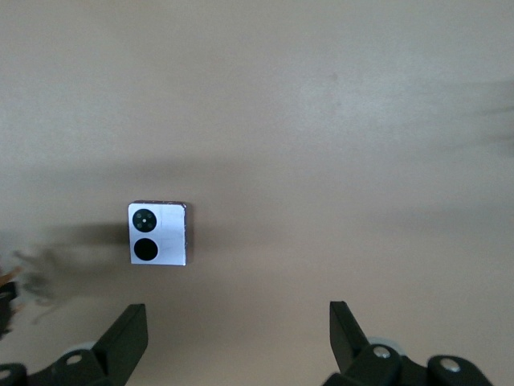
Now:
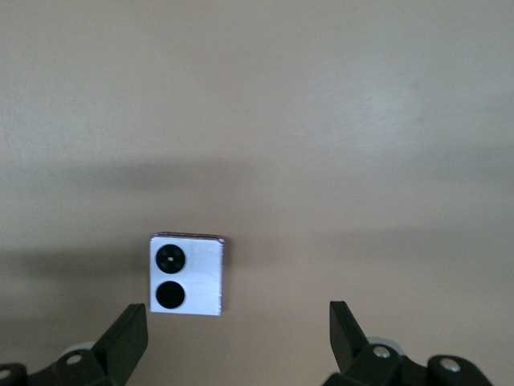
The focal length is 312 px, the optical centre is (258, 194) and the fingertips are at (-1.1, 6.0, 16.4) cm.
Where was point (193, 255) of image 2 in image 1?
[162, 217]
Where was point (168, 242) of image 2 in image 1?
[142, 207]
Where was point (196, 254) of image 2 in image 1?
[164, 216]
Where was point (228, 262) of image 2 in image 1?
[192, 223]
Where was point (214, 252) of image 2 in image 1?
[178, 215]
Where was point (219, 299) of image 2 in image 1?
[184, 252]
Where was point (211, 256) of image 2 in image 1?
[176, 218]
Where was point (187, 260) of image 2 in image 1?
[157, 221]
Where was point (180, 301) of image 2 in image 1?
[154, 254]
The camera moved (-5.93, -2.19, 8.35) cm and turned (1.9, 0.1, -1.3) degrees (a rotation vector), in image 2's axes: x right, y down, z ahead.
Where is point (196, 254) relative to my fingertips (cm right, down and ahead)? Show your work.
Same point in image 1: (164, 216)
Lens distortion: small
Corrected for the turn = (164, 216) rotated by (-1.9, -0.1, 1.3) degrees = (163, 224)
Disparity in x = 163 - 196 = -33 px
Pixels from centre = 163 - 258 = -95 px
Depth = (focal length * move right - pixels from centre * move ahead) / disparity = (312 * (-5.93) - (-95) * 8.35) / (-33) = (-1850.16 - (-793.25)) / (-33) = -1056.91 / (-33) = 32.0 cm
Right of the camera = (x - centre x) * depth / focal length = (196 - 258) * 32.0 / 312 = -6.4 cm
Down from the camera = (y - centre y) * depth / focal length = (254 - 194) * 32.0 / 312 = 6.2 cm
Offset = (right, down, depth) - fingertips = (-6.4, 6.2, 32.0) - (-1.1, 6.0, 16.4) = (-5.3, 0.2, 15.6) cm
Between the fingers? no
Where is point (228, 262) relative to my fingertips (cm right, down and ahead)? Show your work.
Same point in image 1: (192, 223)
Lens distortion: small
Corrected for the turn = (192, 223) rotated by (-1.9, -0.1, 1.3) degrees = (190, 232)
Disparity in x = 190 - 228 = -38 px
Pixels from centre = 190 - 258 = -68 px
Depth = (focal length * move right - pixels from centre * move ahead) / disparity = (312 * (-5.93) - (-68) * 8.35) / (-38) = (-1850.16 - (-567.8)) / (-38) = -1282.36 / (-38) = 33.7 cm
Right of the camera = (x - centre x) * depth / focal length = (228 - 258) * 33.7 / 312 = -3.2 cm
Down from the camera = (y - centre y) * depth / focal length = (262 - 194) * 33.7 / 312 = 7.3 cm
Offset = (right, down, depth) - fingertips = (-3.2, 7.3, 33.7) - (-1.1, 6.0, 16.4) = (-2.1, 1.3, 17.3) cm
Between the fingers? no
